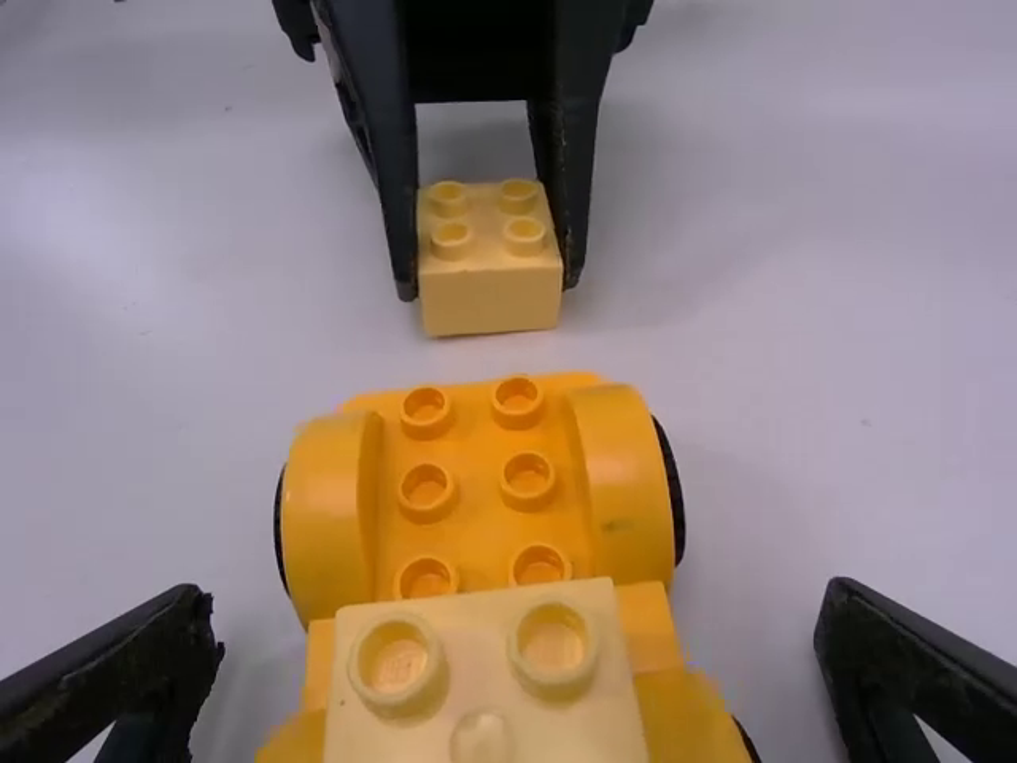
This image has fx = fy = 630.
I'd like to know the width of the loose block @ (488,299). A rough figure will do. Somewhere near 0.03 m.
